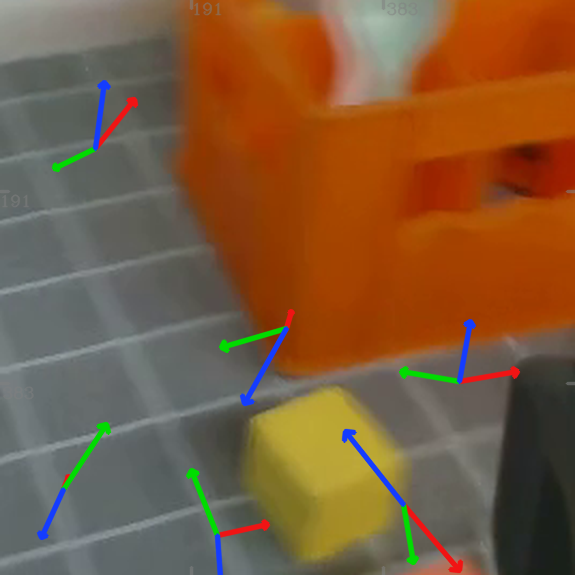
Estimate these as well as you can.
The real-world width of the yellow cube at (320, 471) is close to 5.0 centimeters.
